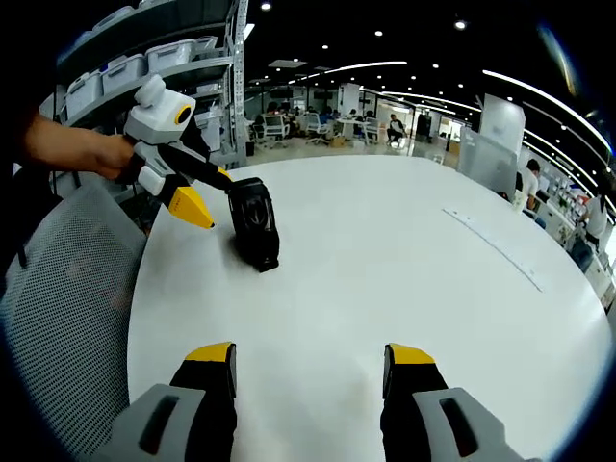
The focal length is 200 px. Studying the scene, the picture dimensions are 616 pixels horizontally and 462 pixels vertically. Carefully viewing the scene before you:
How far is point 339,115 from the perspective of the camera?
474.2 centimetres

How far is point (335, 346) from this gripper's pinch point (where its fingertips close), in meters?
0.043

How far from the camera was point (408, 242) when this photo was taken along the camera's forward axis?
0.277 meters

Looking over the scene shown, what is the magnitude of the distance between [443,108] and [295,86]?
14.478 feet

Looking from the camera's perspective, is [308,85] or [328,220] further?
[308,85]

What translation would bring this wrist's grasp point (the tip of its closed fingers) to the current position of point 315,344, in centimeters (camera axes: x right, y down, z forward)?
(0.0, 2.2, 3.3)

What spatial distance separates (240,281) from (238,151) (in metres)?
0.953

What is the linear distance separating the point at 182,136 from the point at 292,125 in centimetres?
525.1

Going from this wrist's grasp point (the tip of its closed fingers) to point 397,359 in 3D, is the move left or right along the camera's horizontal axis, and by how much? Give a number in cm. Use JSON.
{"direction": "right", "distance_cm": 3.8}

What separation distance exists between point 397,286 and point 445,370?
0.355 ft

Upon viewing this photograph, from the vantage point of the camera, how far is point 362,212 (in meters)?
0.338

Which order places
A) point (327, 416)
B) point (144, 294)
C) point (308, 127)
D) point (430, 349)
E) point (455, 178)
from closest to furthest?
point (327, 416)
point (430, 349)
point (144, 294)
point (455, 178)
point (308, 127)

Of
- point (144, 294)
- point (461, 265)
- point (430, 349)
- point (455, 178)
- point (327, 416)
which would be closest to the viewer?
point (327, 416)

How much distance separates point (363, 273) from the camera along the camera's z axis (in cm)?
22.5

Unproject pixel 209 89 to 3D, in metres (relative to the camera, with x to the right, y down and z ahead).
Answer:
(-0.983, -1.508, 1.361)

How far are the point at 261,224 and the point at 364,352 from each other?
165mm

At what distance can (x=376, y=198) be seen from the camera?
15.23 inches

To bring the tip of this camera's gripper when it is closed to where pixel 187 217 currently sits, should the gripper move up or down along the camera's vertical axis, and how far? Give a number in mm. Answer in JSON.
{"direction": "up", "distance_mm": 85}

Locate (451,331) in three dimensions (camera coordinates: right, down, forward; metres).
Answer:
(0.146, 0.089, 0.160)

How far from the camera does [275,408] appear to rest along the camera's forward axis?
4.40 inches

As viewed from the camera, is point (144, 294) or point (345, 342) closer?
point (345, 342)

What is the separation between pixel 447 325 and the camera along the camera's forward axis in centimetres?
16.6

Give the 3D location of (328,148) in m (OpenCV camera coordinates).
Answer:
(0.382, -2.060, 3.989)

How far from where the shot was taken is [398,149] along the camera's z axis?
13.483 feet

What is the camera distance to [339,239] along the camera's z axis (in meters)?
0.274

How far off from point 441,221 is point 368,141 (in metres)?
4.951
